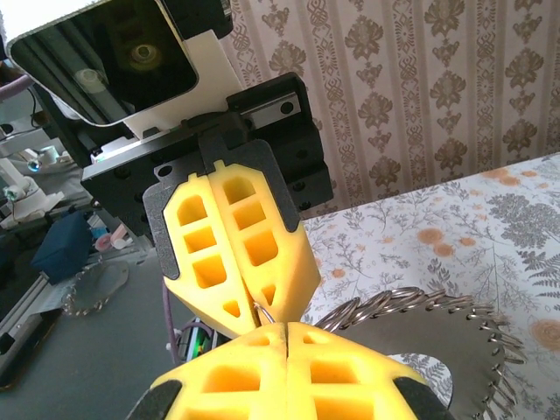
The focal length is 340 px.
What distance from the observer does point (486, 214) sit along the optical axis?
1.829ft

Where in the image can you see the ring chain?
(420,302)

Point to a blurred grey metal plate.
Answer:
(437,346)

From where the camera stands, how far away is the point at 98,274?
74.5cm

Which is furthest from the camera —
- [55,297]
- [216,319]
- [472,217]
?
[55,297]

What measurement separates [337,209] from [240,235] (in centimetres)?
67.8

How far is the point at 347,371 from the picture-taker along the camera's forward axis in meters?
0.07

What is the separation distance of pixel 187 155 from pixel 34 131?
0.78 m

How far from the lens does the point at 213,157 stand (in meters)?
0.13

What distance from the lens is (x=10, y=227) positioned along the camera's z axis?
116.8 cm

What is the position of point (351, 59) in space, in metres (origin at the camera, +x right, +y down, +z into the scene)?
(0.125, -0.274, 0.619)

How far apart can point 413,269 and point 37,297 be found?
2.560ft

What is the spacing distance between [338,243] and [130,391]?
389 mm

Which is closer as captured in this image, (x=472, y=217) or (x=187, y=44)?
(x=187, y=44)

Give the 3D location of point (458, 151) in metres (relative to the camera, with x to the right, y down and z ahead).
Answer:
(0.371, -0.122, 0.717)

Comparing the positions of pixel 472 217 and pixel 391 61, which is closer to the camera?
pixel 472 217

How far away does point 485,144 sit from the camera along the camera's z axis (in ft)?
2.33

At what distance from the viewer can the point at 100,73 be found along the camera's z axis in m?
0.10

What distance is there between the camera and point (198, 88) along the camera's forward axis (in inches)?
5.63
